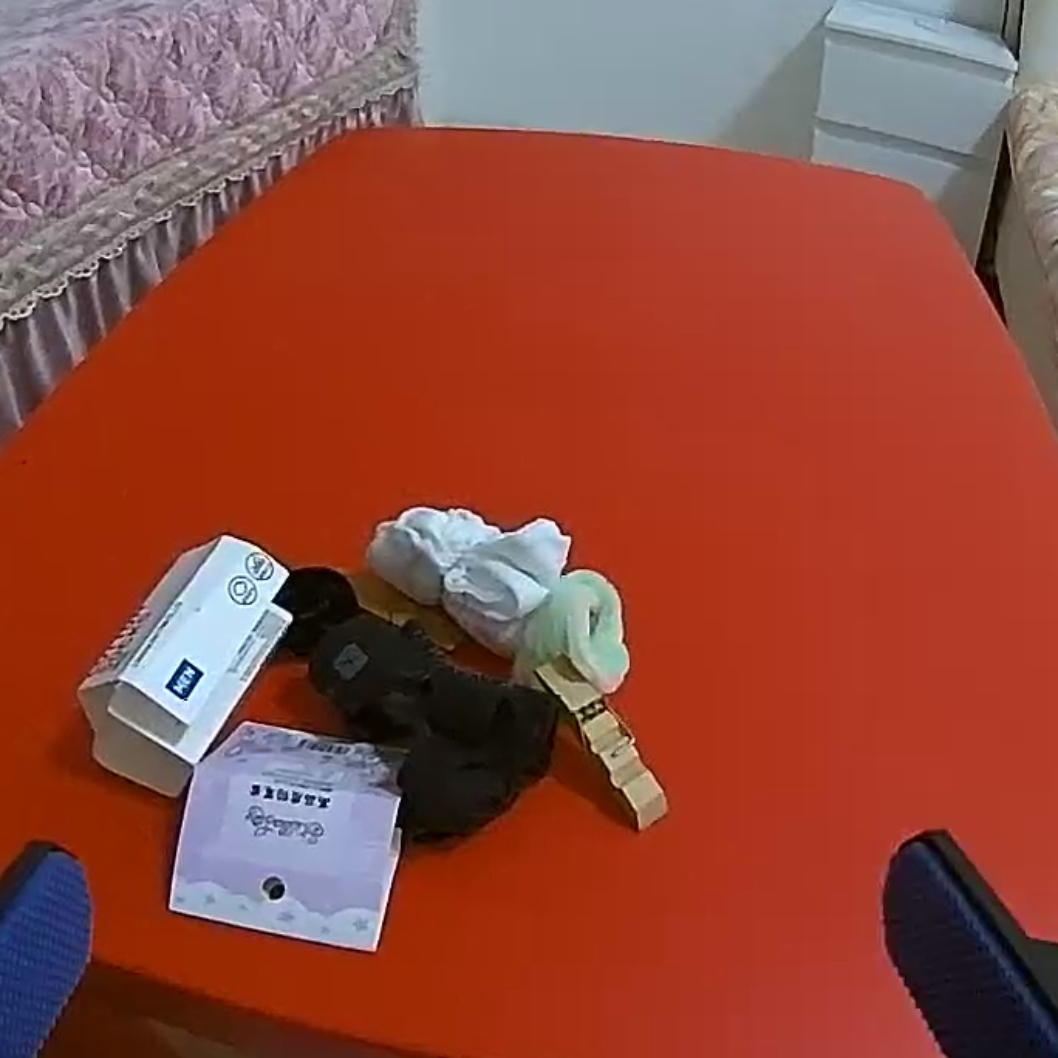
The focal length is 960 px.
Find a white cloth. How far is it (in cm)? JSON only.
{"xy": [467, 566], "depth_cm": 32.5}
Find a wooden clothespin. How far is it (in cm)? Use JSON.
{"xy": [605, 735], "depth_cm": 28.6}
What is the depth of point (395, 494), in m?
0.402
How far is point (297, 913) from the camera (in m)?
0.256
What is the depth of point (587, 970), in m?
0.248
